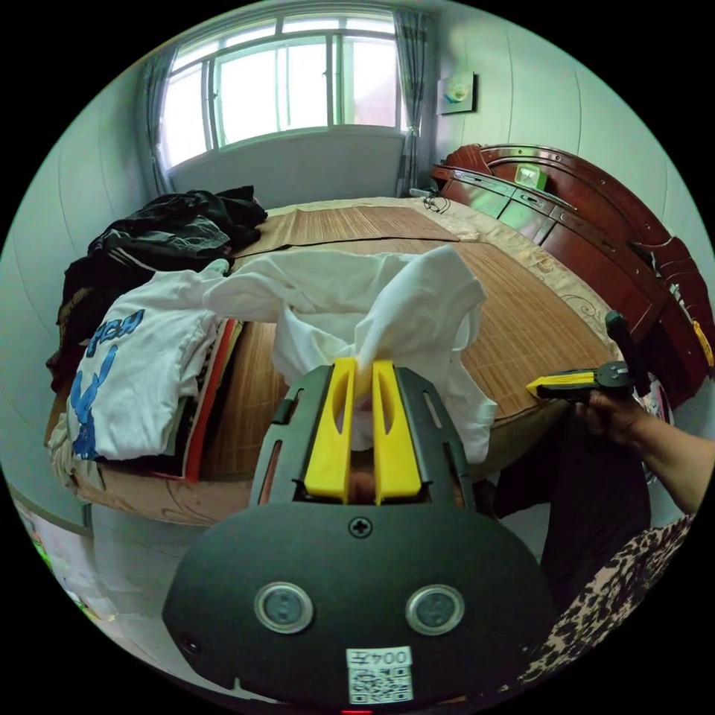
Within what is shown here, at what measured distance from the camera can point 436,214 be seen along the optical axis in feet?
3.601

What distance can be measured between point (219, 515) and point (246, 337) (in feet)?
1.160

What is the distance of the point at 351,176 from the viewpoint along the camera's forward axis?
1.612 meters

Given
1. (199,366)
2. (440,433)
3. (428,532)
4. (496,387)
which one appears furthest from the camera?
(496,387)

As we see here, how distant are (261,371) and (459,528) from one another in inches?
14.85

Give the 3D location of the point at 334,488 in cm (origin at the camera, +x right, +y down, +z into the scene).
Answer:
(-0.8, 4.0, 6.0)

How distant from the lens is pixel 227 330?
1.159 ft

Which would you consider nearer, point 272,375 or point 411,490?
point 411,490

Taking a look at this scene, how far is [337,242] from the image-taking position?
2.382ft

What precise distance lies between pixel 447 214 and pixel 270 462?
5.128 ft

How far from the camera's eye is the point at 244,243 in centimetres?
75.0

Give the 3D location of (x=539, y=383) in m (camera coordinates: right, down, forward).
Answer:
(0.330, 0.035, 0.299)

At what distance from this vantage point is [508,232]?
2.674 ft

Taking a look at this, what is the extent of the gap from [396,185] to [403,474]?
2574 mm

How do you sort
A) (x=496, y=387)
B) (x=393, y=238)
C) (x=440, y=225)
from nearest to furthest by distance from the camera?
(x=496, y=387) → (x=393, y=238) → (x=440, y=225)

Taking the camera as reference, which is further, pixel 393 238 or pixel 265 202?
pixel 265 202

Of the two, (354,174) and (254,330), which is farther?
(354,174)

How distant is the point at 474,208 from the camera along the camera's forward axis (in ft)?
3.498

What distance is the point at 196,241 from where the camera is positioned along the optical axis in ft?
1.697

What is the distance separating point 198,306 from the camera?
295mm

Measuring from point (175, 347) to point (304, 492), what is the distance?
0.988 feet

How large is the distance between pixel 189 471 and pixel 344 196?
2412mm

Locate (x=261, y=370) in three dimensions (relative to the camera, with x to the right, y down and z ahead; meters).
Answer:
(-0.180, 0.012, 0.359)
